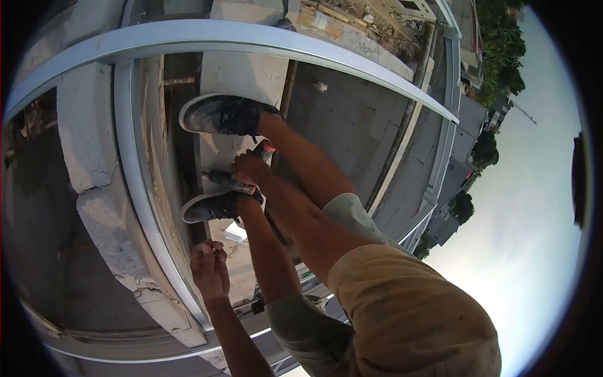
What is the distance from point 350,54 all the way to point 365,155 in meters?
1.86

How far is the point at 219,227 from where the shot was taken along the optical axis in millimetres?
734

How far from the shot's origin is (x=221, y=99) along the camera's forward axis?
1.387ft

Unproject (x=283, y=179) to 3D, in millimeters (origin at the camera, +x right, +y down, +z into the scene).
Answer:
(-21, -8, 418)

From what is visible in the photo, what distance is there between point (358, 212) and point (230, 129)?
352mm

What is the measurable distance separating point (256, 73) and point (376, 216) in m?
1.96

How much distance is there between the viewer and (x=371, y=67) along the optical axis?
338mm

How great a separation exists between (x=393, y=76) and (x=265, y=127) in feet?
1.20

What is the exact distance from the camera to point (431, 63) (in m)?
0.89

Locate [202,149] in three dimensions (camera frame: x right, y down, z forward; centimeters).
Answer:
(-26.3, -9.8, 51.7)

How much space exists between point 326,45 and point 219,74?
293mm

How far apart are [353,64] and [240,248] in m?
0.90

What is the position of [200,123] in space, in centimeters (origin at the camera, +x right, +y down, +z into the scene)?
(-22.3, -14.5, 41.5)

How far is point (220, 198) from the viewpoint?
592 millimetres

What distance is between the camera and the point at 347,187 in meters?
0.39

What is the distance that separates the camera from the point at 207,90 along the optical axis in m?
0.43

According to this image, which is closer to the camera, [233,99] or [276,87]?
[233,99]

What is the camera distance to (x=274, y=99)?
0.55 metres

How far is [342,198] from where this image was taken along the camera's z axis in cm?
35.6
